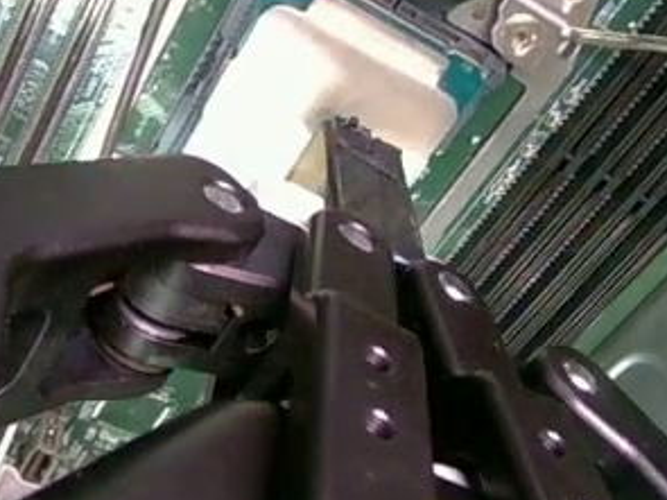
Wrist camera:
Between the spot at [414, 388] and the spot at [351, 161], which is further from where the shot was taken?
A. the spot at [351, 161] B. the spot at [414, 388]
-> A.
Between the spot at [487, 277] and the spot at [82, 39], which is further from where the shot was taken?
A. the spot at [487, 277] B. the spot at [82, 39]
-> A.
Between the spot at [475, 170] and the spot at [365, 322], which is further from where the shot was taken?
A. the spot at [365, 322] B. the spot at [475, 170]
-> B.
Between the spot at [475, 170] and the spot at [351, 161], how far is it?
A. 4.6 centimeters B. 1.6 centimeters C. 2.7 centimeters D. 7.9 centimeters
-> A.
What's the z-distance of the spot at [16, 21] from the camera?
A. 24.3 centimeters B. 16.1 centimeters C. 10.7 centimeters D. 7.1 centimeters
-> B.
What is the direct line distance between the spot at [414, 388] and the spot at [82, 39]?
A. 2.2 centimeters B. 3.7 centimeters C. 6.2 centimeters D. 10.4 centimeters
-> D.
